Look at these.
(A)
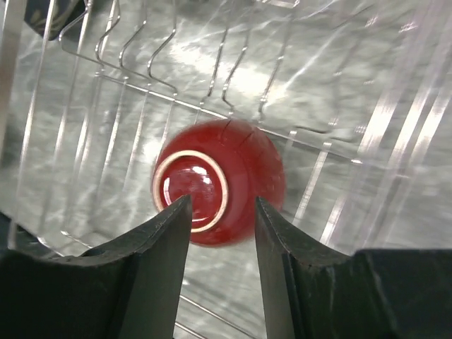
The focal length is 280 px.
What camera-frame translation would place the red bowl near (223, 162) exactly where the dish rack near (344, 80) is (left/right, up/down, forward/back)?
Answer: right by 10.7 cm, up by 7.5 cm, forward by 6.1 cm
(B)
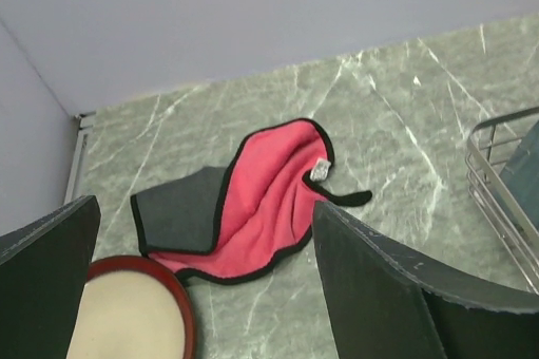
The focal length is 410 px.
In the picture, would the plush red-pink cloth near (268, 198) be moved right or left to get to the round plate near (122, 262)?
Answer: left
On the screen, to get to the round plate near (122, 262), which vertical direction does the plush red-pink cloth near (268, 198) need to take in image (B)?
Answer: down
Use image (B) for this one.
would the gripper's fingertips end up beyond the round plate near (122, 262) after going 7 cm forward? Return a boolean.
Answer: false
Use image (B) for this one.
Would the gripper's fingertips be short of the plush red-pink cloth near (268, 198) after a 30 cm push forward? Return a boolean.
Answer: false
